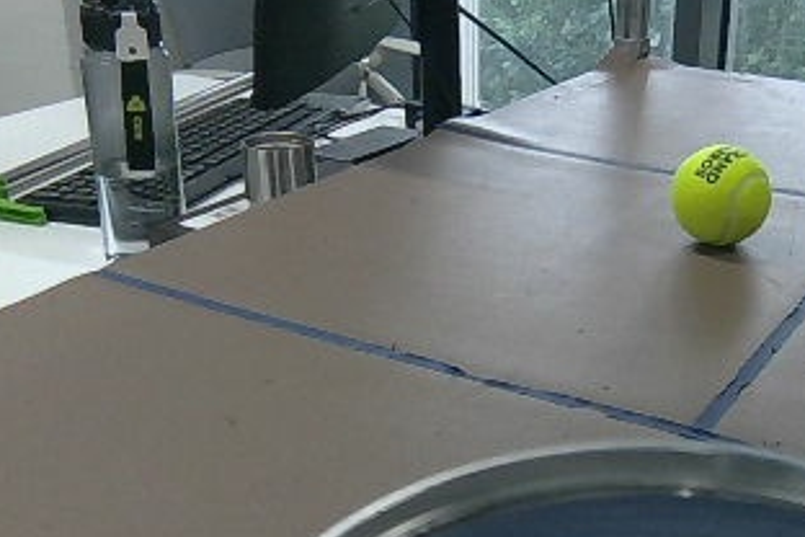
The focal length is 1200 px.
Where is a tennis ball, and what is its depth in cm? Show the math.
Pixel: (723, 189)
Endpoints: (672, 196), (770, 196)
Size in pixels = 770 − 672 = 98 px
Actual size ≈ 6.4 cm
Depth = focal length × actual size / size in pixels = 1200 × 6.4 / 98 = 78.4 cm
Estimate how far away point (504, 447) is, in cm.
55.6
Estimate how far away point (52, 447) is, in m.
0.546
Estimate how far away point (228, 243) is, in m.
0.796
